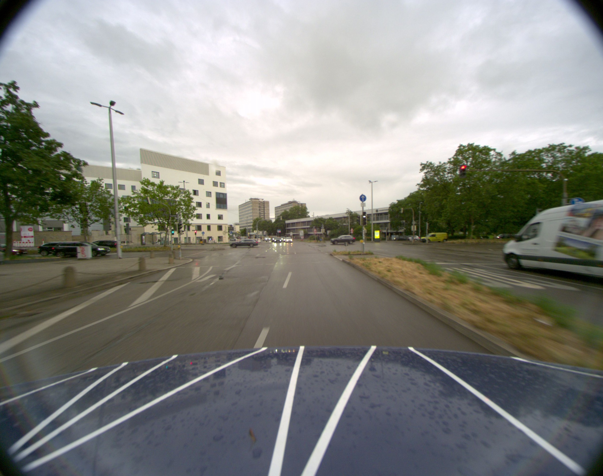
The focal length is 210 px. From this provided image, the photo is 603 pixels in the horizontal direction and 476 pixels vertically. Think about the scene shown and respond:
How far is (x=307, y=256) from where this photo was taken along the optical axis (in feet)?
61.3

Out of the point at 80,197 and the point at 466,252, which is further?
the point at 466,252

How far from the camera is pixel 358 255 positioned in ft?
56.1

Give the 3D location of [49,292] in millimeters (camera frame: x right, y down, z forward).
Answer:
(-8259, 1696, 6915)

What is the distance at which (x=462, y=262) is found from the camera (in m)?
13.6

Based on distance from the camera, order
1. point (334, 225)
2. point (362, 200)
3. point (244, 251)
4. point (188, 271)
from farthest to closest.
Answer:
point (334, 225)
point (244, 251)
point (362, 200)
point (188, 271)

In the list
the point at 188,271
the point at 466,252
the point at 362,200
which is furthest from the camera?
the point at 466,252

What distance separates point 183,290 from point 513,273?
44.6ft

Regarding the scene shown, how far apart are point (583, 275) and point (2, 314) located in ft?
52.0

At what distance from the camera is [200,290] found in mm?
7439

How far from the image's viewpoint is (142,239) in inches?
1723

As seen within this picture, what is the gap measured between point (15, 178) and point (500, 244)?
53125 millimetres

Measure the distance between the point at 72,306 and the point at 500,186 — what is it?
45.1 metres

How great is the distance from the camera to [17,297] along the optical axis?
6.24m

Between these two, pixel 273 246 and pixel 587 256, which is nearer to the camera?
pixel 587 256

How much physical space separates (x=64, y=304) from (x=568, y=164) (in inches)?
2069

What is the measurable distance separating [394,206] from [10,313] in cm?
6656

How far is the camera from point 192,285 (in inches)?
329

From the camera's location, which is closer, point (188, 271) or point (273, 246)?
point (188, 271)

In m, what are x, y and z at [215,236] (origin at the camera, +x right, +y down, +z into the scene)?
(-29.58, -1.24, 71.43)

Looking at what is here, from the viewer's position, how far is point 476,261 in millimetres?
13651

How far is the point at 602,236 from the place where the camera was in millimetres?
6174

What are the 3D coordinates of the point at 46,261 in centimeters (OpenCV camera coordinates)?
(-1917, 160, 1584)
